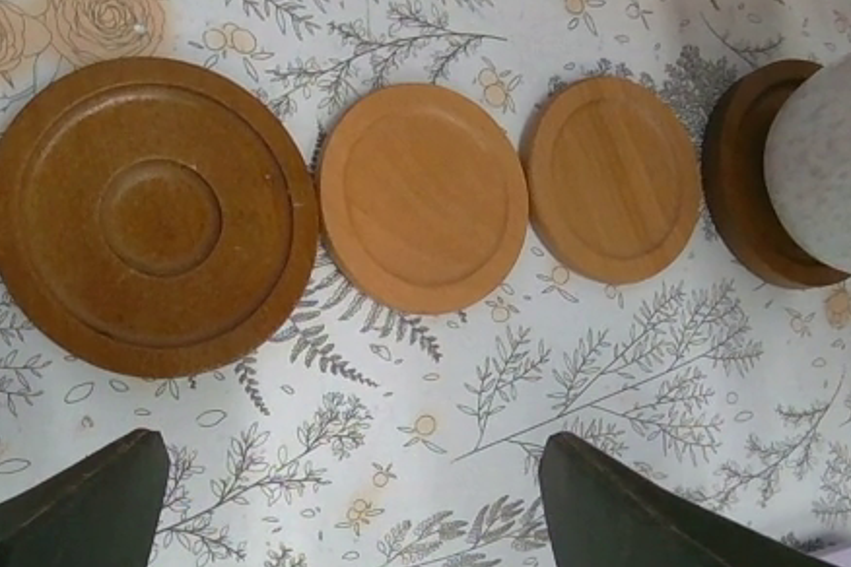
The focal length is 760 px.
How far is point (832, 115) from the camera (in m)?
0.29
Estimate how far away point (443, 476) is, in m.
0.30
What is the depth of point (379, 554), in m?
0.29
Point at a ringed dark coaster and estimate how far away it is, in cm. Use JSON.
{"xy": [152, 204], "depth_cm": 25.7}
